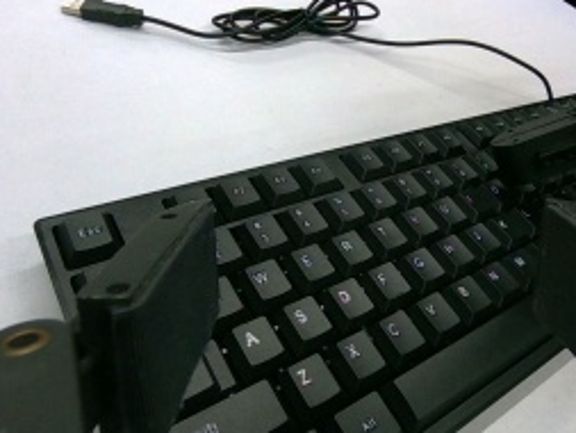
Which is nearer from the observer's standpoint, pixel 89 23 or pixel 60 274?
pixel 60 274

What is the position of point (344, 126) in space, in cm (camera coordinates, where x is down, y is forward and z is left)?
(-5.3, 28.7, -3.4)

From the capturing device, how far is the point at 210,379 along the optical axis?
0.150 metres

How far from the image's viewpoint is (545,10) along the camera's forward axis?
0.522 meters

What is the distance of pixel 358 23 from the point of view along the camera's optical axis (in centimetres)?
38.7

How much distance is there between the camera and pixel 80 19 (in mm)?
305

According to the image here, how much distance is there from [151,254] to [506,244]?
0.181 metres

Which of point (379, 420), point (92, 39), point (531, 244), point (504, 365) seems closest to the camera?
point (379, 420)

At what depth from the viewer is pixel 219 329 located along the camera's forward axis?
0.536 feet

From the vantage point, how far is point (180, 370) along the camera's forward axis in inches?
3.37

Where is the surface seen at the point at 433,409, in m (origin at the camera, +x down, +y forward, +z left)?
(0.062, 0.158, -0.047)

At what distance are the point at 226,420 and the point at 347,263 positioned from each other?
7.2 cm

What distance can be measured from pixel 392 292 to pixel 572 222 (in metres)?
0.103

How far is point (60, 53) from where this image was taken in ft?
0.909

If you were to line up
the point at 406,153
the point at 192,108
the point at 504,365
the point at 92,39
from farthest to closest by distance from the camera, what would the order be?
the point at 92,39 > the point at 192,108 > the point at 406,153 > the point at 504,365

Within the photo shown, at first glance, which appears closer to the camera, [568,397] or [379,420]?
[379,420]

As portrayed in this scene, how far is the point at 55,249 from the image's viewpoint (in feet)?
0.563

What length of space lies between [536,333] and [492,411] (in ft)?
0.113

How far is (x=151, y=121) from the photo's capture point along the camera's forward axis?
25.5 cm

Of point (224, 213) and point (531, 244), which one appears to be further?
point (531, 244)

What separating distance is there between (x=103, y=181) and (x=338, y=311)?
11.8 cm

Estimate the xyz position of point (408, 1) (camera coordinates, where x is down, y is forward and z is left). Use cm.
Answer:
(-20.2, 44.5, -11.3)

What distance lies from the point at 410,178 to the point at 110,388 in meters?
0.183
